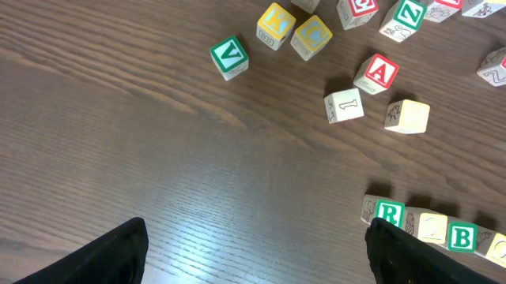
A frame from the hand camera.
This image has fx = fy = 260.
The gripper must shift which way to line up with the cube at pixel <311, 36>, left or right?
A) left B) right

B

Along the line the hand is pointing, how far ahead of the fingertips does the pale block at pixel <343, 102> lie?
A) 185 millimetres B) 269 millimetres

A

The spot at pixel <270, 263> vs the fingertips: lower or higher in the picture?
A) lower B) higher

A

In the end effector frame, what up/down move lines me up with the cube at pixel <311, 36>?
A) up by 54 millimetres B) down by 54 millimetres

A

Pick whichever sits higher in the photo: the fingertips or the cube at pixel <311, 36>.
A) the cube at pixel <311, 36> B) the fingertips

A

